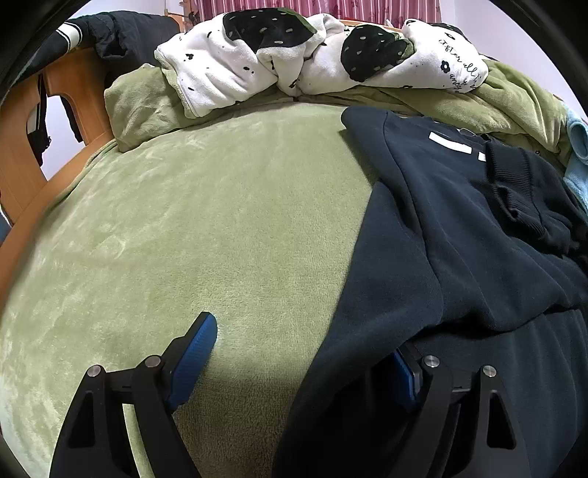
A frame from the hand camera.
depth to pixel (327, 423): 7.7 cm.
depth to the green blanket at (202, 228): 15.7 cm.
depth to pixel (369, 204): 15.0 cm.
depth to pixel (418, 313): 8.2 cm.
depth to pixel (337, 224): 15.0 cm.
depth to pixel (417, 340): 9.2 cm.
